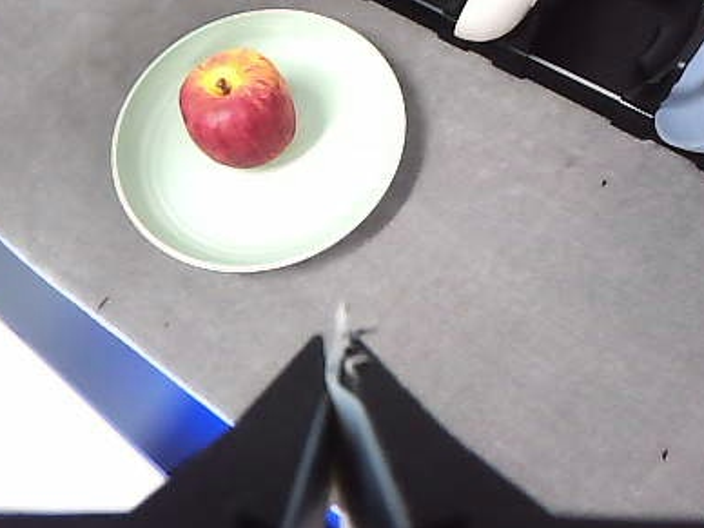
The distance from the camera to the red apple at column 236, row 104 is 490 mm.
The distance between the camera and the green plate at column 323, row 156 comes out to 545 mm.
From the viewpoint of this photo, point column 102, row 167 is 572 mm away.
